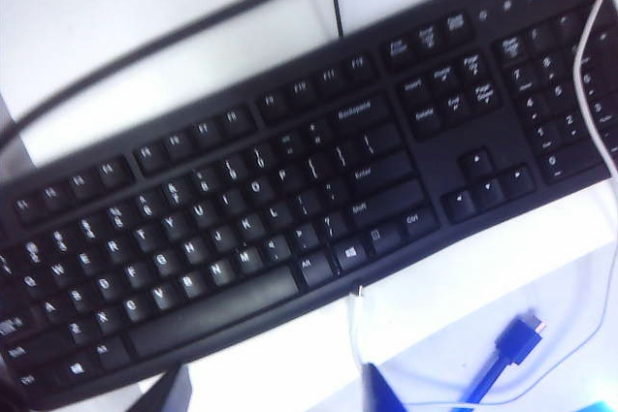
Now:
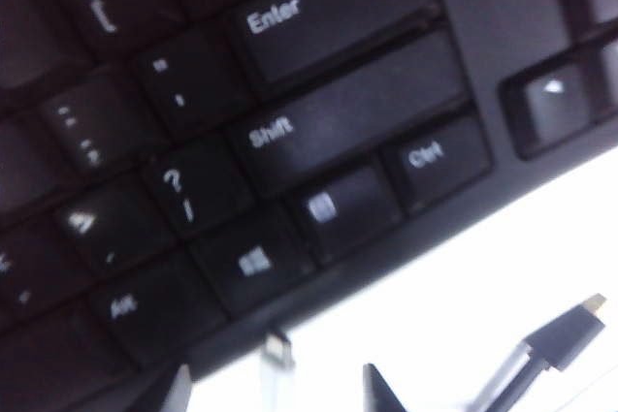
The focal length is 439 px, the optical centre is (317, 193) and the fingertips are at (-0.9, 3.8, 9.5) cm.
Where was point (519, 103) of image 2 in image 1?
[448, 203]
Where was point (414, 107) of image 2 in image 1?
[408, 202]
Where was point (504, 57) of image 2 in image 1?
[441, 187]
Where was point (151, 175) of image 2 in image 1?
[321, 220]
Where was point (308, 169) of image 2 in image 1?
[371, 220]
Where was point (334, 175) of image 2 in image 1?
[380, 223]
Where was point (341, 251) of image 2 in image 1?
[381, 253]
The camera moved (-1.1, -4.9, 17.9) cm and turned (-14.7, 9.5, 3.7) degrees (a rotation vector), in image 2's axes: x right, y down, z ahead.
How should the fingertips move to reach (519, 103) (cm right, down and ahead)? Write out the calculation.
Same point in image 1: (448, 203)
Lens distortion: small
Without the rotation = (448, 203) rotated by (14.7, -9.5, -3.7) degrees = (371, 84)
Parallax in x = 371 - 519 = -148 px
Pixels from centre = 371 - 317 = 54 px
Depth = (focal length * move right - pixels from centre * move ahead) / parallax = (439 * (-1.1) - 54 * 17.9) / (-148) = (-482.9 - 966.6) / (-148) = -1449.5 / (-148) = 9.8 cm
Right of the camera = (x - centre x) * depth / focal length = (519 - 317) * 9.8 / 439 = 4.5 cm
Down from the camera = (y - centre y) * depth / focal length = (103 - 193) * 9.8 / 439 = -2.0 cm
From the fingertips = (right, down, depth) - fingertips = (4.5, -2.0, 9.8) - (-0.9, 3.8, 9.5) = (5.4, -5.8, 0.3) cm
Is that point where the fingertips would close? no
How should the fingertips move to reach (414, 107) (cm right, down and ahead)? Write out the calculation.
Same point in image 1: (408, 202)
Lens distortion: small
Without the rotation = (408, 202) rotated by (14.7, -9.5, -3.7) degrees = (332, 85)
Parallax in x = 332 - 414 = -82 px
Pixels from centre = 332 - 317 = 15 px
Depth = (focal length * move right - pixels from centre * move ahead) / parallax = (439 * (-1.1) - 15 * 17.9) / (-82) = (-482.9 - 268.5) / (-82) = -751.4 / (-82) = 9.2 cm
Right of the camera = (x - centre x) * depth / focal length = (414 - 317) * 9.2 / 439 = 2.0 cm
Down from the camera = (y - centre y) * depth / focal length = (107 - 193) * 9.2 / 439 = -1.8 cm
From the fingertips = (right, down, depth) - fingertips = (2.0, -1.8, 9.2) - (-0.9, 3.8, 9.5) = (2.9, -5.6, -0.3) cm
Is that point where the fingertips would close? no
